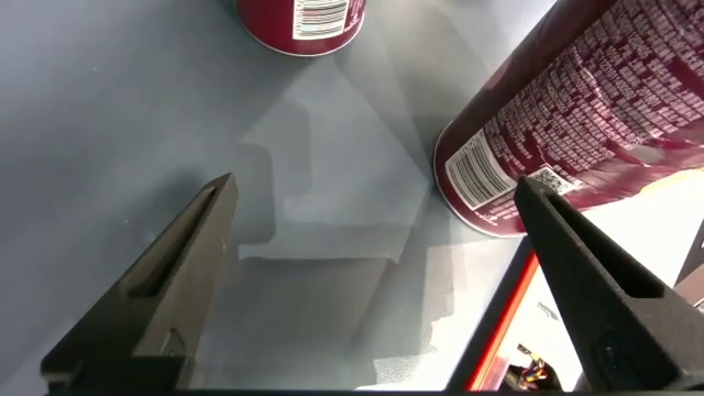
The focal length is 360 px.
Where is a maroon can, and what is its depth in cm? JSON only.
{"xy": [304, 28], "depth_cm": 15.3}
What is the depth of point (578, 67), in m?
0.09
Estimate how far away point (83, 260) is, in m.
0.14
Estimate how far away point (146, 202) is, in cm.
14.5
